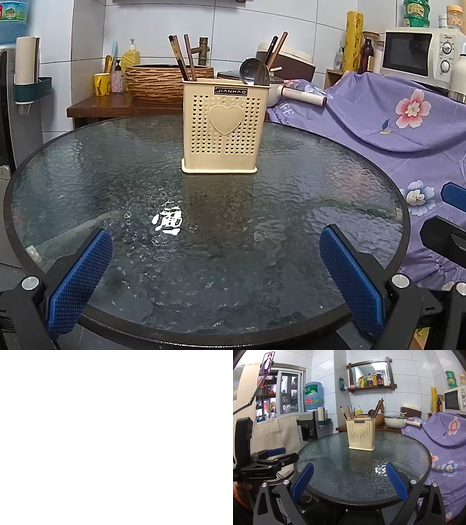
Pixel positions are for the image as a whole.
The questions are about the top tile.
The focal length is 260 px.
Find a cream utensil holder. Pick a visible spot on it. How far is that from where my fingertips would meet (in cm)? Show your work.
Where the fingertips would meet: pixel (216, 221), depth ≈ 13.1 cm
Cream utensil holder: pixel (220, 127), depth ≈ 42.3 cm
Ahead = object depth - fingertip depth = 42.3 - 13.1 = 29.2 cm
Right of the fingertips ≈ 0.5 cm
Down from the fingertips ≈ -7.7 cm
Straight-line distance = √(ahead² + right² + down²) = √(29.2² + 0.5² + (-7.7)²) = 30.2 cm
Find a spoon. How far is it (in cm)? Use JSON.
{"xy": [251, 70], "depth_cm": 44.9}
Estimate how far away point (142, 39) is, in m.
1.249
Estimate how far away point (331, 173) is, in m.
0.491
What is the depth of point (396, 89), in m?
0.847
